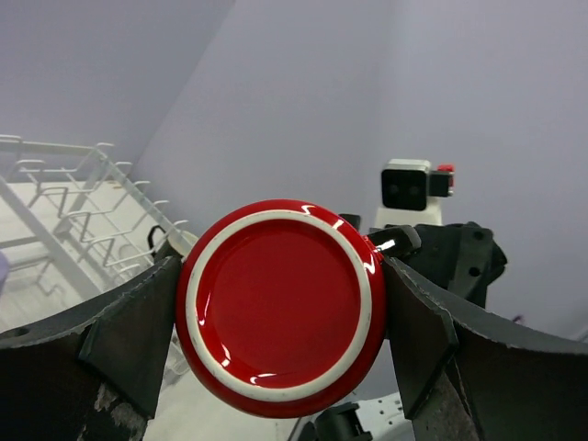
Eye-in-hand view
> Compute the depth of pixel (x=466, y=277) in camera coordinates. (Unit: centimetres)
27.0 centimetres
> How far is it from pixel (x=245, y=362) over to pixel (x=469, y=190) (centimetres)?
72.1 centimetres
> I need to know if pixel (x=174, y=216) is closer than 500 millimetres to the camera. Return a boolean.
False
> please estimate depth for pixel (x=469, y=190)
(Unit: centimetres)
73.6 centimetres
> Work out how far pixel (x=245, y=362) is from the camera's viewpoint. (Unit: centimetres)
12.8 centimetres
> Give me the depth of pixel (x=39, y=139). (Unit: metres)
0.682 metres
